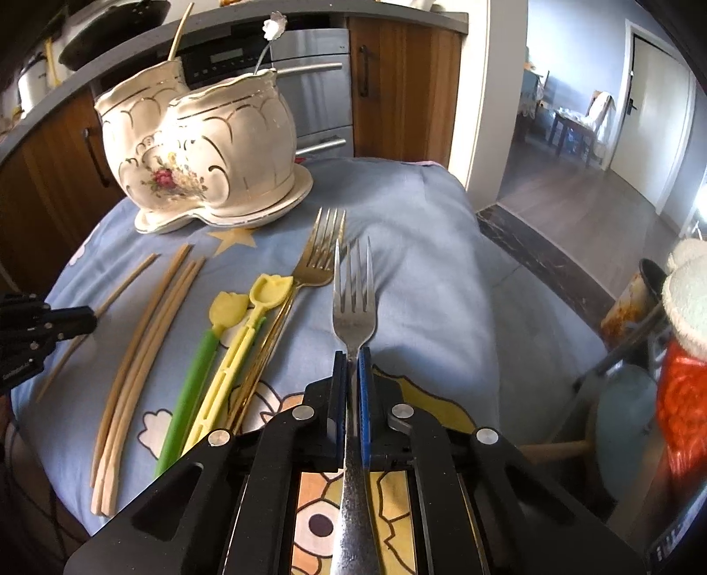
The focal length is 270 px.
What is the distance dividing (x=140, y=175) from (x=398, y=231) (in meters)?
0.206

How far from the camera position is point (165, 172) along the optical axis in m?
0.153

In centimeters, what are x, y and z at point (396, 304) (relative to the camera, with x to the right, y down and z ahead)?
(2.4, 0.6, 15.1)

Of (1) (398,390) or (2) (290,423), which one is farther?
(1) (398,390)

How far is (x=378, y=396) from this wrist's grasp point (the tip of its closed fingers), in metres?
0.046

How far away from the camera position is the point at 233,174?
150 millimetres

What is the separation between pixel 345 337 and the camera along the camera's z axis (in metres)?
0.137

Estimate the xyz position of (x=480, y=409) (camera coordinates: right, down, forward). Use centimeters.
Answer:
(5.9, 5.5, 11.0)

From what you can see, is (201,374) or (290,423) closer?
(290,423)

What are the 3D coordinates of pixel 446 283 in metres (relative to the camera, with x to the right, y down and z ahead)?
(0.056, -0.005, 0.158)

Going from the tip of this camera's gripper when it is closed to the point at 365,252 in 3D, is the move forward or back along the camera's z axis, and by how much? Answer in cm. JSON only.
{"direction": "forward", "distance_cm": 4.8}

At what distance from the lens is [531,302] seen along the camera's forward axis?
770 millimetres

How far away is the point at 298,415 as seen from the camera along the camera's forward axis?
0.072 metres

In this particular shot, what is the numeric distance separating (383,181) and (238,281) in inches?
5.98

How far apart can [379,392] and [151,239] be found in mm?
250

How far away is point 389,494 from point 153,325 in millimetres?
169

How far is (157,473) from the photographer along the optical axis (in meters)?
0.086

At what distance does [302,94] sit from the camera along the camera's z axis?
0.508m

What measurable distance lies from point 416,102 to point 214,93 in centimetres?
80.2

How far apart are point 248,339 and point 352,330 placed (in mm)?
55

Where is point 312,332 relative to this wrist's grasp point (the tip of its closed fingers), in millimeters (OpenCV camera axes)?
(-23, -16, 13)

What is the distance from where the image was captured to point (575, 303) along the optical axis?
756 mm

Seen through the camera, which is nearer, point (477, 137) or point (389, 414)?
point (389, 414)

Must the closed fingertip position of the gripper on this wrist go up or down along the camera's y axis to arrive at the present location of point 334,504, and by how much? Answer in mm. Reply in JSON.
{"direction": "down", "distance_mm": 51}

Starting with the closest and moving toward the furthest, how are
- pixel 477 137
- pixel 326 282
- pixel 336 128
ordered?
pixel 326 282
pixel 336 128
pixel 477 137

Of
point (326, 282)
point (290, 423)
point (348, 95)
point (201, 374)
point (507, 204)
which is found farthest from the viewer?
point (507, 204)

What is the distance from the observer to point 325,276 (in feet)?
0.546
